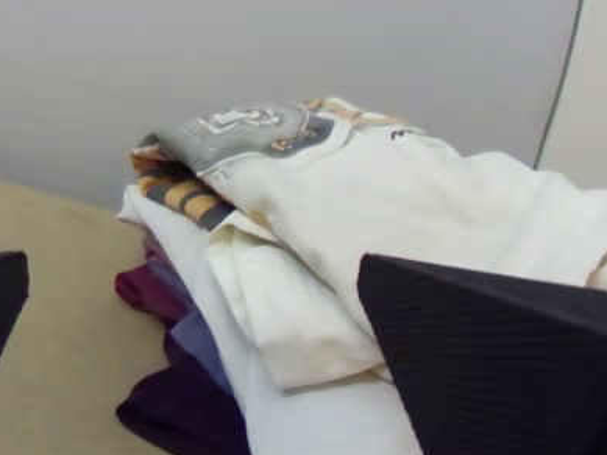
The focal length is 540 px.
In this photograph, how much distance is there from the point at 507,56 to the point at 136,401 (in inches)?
24.94

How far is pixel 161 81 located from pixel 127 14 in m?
0.086

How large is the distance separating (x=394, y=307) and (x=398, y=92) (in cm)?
59.0

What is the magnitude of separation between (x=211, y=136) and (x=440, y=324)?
0.259 metres

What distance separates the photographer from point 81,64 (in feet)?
1.757

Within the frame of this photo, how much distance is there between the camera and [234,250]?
0.913 ft

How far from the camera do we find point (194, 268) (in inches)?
11.54

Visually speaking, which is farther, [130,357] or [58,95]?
[58,95]

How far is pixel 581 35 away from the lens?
0.692 meters

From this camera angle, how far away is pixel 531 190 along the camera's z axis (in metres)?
0.287

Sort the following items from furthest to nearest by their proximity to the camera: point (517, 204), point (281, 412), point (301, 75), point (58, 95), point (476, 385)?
point (301, 75), point (58, 95), point (517, 204), point (281, 412), point (476, 385)

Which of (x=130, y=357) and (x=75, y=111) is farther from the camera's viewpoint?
(x=75, y=111)

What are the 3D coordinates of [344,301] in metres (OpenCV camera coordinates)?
(0.020, 0.036, 0.259)

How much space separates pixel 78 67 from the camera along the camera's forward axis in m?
0.536

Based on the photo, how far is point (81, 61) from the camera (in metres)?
0.534

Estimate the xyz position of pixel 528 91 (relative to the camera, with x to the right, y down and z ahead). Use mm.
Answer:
(328, -178, 704)

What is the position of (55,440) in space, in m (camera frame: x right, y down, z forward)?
(-0.118, 0.114, 0.237)

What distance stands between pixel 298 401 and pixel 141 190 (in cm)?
18.7

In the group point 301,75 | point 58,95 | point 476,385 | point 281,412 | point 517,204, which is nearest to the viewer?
point 476,385

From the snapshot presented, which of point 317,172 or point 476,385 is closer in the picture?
point 476,385

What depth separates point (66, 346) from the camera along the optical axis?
310 millimetres

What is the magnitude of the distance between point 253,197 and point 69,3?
0.391 meters

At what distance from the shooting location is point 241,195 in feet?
0.926
